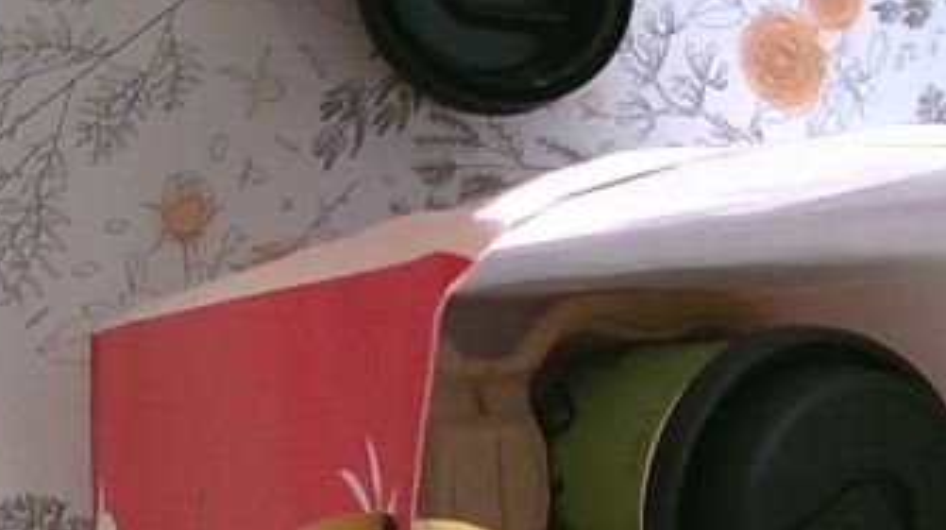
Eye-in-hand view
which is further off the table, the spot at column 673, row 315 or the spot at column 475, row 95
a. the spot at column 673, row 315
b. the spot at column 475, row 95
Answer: a.
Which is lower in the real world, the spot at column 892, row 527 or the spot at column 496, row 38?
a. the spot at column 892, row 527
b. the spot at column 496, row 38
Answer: b.
